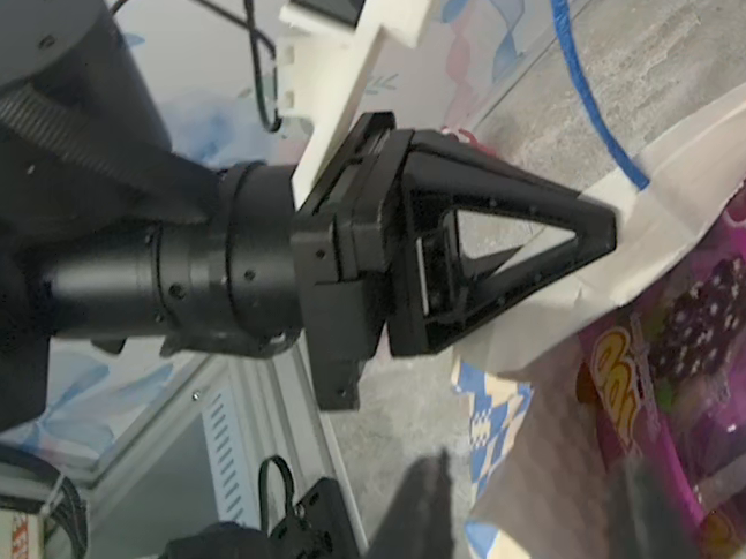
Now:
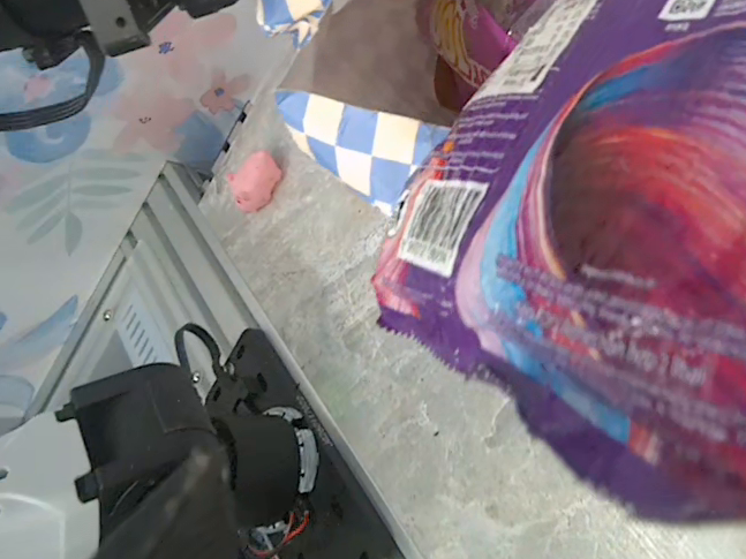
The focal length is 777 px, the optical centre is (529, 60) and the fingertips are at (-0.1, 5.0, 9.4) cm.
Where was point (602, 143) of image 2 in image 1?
out of view
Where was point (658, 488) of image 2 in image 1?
out of view
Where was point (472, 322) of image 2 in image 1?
out of view
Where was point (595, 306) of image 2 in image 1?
out of view
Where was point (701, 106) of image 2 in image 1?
out of view
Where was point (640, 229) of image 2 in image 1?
out of view
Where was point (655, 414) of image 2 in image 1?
out of view
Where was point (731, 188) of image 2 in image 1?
out of view
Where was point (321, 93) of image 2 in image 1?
[508, 530]
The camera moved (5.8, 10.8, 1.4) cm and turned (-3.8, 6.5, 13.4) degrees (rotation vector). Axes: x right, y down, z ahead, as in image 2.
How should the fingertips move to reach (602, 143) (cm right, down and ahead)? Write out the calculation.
In image 1: out of view, so can't triangulate
Estimated depth ≈ 13.5 cm
Right of the camera = (x - centre x) · depth / focal length = (602 - 529) · 13.5 / 777 = 1.3 cm
Down from the camera = (y - centre y) · depth / focal length = (143 - 60) · 13.5 / 777 = 1.4 cm
From the fingertips = (right, down, depth) - fingertips = (1.3, 1.4, 13.5) - (-0.1, 5.0, 9.4) = (1.4, -3.6, 4.1) cm
Between the fingers? no
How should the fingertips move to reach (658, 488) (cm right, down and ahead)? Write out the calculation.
In image 1: out of view, so can't triangulate
Estimated depth ≈ 9.3 cm
Right of the camera ≈ 1.6 cm
Down from the camera ≈ 4.8 cm
From the fingertips = (right, down, depth) - fingertips = (1.6, 4.8, 9.3) - (-0.1, 5.0, 9.4) = (1.7, -0.2, -0.1) cm
Between the fingers? yes
